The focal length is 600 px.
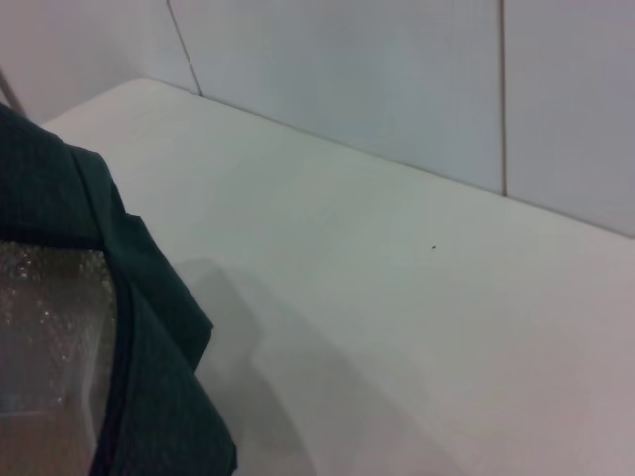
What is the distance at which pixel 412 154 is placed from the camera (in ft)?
1.524

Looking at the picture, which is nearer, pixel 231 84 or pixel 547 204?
pixel 547 204

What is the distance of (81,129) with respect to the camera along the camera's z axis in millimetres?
672

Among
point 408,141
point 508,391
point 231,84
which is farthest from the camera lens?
point 231,84

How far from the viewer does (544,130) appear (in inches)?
14.47

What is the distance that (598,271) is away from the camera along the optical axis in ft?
1.185

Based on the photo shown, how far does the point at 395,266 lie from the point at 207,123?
1.010 ft

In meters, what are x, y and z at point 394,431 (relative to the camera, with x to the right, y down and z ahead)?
(0.035, 0.096, 0.302)

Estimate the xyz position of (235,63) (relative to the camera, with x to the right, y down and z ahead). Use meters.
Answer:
(-0.081, -0.162, 0.554)

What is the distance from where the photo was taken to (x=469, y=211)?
425 mm

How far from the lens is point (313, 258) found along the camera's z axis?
1.375 feet

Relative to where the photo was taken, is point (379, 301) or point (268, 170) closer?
point (379, 301)

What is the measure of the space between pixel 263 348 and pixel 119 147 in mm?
347

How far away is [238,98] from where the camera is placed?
0.592m

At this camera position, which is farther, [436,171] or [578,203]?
[436,171]

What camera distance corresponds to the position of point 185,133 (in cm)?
61.1

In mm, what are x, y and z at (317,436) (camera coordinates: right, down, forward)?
(-4, 100, 307)

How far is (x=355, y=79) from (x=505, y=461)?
11.39 inches

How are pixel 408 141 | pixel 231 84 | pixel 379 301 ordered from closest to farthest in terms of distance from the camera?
1. pixel 379 301
2. pixel 408 141
3. pixel 231 84

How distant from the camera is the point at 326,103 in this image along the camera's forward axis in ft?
1.633

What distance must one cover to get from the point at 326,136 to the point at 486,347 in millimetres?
262

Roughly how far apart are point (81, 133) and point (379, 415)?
50.3 centimetres

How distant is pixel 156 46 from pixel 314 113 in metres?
0.230
